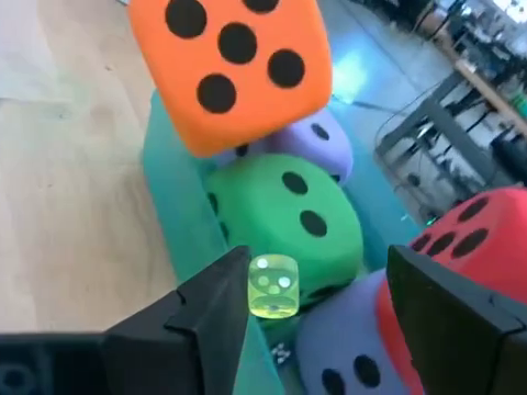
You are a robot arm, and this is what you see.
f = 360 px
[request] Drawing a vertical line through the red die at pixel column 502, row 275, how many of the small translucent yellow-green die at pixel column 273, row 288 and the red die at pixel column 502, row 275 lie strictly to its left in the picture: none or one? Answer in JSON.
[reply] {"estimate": "one"}
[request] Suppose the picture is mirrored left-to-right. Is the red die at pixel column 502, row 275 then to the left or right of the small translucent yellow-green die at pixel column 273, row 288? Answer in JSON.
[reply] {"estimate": "left"}
